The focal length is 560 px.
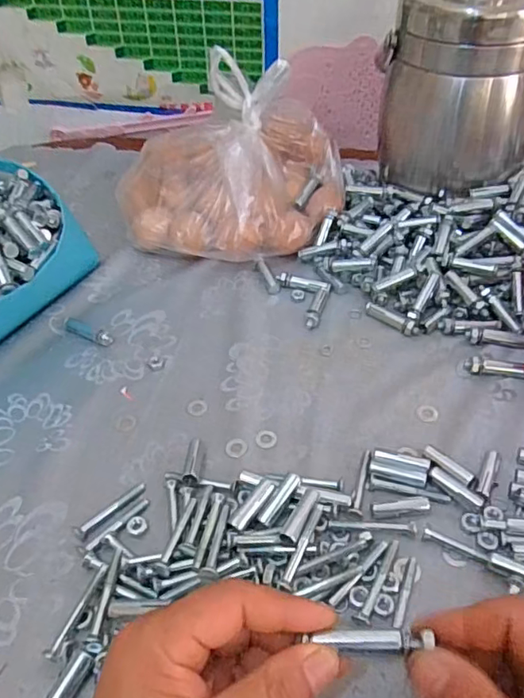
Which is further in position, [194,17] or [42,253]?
[194,17]

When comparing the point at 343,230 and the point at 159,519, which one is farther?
the point at 343,230

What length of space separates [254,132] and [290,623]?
47.4cm

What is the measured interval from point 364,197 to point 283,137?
11.0 cm

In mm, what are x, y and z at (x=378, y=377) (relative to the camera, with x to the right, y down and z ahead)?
(98, 24, 469)

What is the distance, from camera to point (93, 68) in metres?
0.787

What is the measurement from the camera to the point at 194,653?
22.5 centimetres

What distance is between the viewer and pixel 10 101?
2.777 ft

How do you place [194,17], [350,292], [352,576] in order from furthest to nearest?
[194,17], [350,292], [352,576]

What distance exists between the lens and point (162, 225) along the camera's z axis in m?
0.585

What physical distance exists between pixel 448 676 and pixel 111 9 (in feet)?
2.670

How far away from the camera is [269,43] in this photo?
0.717m

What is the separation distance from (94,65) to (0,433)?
22.72 inches

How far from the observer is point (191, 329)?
0.522 meters

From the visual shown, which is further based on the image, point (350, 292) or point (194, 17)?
point (194, 17)

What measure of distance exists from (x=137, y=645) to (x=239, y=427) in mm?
224

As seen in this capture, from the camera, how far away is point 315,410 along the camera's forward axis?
1.465 ft

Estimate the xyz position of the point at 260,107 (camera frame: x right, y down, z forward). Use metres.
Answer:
(-0.001, -0.245, 0.562)

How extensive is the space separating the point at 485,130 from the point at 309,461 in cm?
39.5

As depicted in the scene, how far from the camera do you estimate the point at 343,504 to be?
0.376 meters

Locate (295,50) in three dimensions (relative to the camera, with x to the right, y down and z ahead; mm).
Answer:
(44, -385, 717)

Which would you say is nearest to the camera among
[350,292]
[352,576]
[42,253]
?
[352,576]

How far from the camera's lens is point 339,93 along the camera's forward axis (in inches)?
29.21
